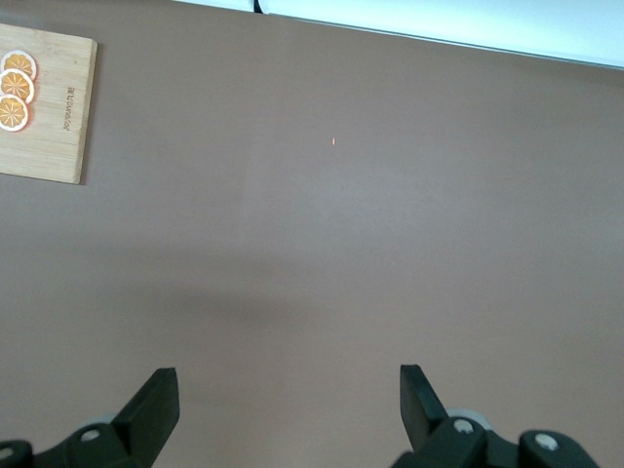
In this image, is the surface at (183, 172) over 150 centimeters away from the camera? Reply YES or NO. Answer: NO.
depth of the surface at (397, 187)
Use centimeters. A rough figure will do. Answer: I'd say 64 centimeters.
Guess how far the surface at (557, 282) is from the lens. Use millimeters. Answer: 652 millimeters from the camera.
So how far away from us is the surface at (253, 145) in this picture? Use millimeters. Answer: The camera is 633 millimeters from the surface at (253, 145).
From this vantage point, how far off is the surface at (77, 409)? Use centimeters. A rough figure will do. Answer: Its depth is about 65 centimeters.
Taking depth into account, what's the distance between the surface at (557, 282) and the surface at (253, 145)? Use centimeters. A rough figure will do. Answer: Somewhere around 57 centimeters.
